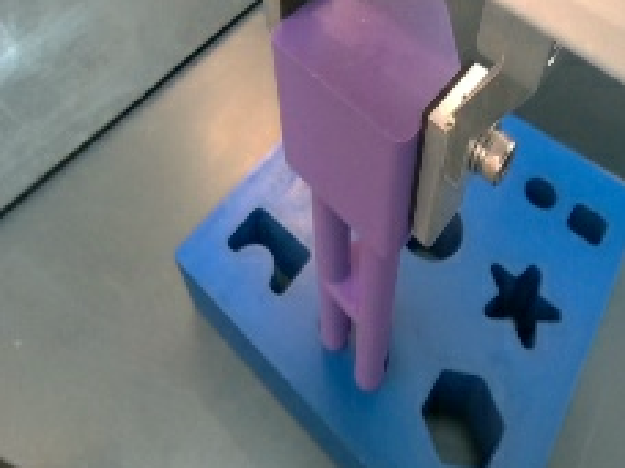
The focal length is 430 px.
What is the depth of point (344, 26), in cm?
13.1
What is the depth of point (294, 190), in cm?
30.1
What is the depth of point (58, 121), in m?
0.381
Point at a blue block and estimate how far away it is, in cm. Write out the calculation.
Pixel: (453, 447)
Endpoints: (314, 433), (603, 173)
Size in the image = √((603 − 314)² + (433 − 173)²) = 389 px
Real size ≈ 24.4 cm
Distance from the camera = focal length × real size ÷ size in the image = 430 × 24.4 ÷ 389 = 27.0 cm
